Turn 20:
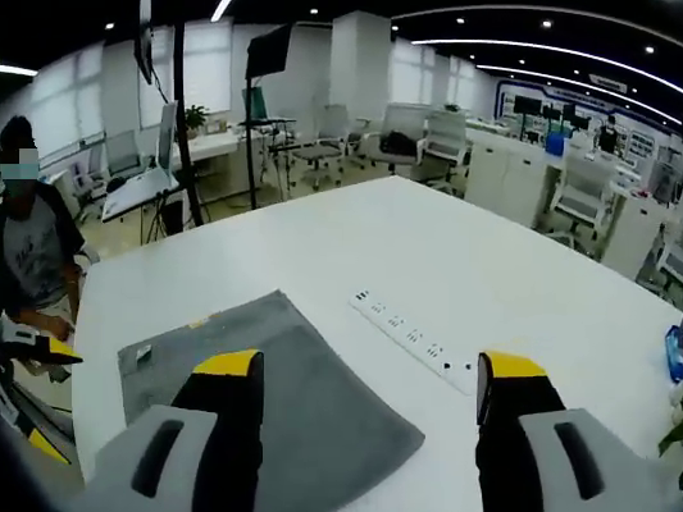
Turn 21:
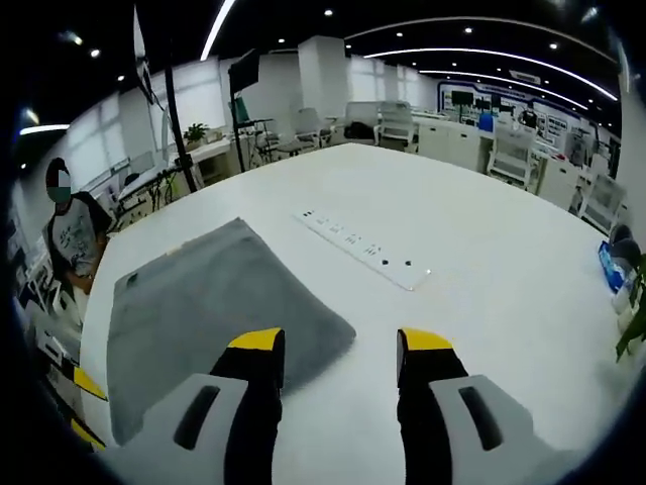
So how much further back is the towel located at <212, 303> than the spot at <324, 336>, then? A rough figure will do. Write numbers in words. Forty-one millimetres.
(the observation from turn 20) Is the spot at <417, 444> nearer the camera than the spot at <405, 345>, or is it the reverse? The spot at <417, 444>.
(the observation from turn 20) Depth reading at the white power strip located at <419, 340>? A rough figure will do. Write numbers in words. Four hundred one millimetres.
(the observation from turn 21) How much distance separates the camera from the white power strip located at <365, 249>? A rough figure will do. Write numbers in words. Three hundred thirty millimetres.
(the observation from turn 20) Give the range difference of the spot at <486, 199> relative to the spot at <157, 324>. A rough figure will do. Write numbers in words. Two thousand twenty-six millimetres.
